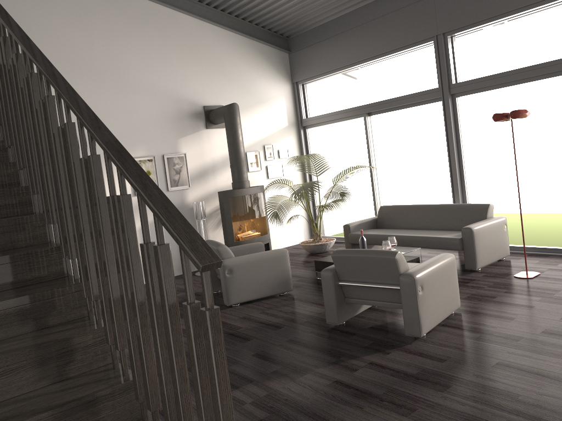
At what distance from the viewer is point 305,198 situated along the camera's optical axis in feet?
30.0

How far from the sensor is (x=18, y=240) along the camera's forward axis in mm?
2766

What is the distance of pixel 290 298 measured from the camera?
18.3 feet

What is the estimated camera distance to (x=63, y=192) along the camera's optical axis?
2.46 meters

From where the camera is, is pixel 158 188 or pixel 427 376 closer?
pixel 158 188

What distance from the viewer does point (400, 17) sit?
7.25 meters

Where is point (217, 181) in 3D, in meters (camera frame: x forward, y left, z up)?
(8.24, 1.07, 0.18)

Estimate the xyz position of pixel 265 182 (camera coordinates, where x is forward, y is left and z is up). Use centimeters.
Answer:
(887, 28, 17)

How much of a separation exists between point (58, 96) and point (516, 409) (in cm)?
293

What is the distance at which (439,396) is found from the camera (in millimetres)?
2965

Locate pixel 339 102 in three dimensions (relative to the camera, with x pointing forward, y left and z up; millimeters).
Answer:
(10141, -1230, 1856)

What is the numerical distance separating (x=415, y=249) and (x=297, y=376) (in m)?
2.72

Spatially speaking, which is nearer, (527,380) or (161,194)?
(161,194)

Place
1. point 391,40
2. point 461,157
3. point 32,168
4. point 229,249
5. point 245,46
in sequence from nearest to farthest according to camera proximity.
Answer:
point 32,168, point 229,249, point 461,157, point 391,40, point 245,46

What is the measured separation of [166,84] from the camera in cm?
772

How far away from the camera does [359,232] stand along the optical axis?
23.1ft

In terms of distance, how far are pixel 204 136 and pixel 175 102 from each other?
734 mm

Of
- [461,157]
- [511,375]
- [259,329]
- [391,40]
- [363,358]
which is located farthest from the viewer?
[391,40]

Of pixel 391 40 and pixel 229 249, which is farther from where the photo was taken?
pixel 391 40

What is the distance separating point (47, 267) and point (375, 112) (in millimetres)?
6386

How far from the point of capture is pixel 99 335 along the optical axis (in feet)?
7.28

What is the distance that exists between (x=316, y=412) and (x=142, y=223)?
190cm

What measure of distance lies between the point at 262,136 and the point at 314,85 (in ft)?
5.72
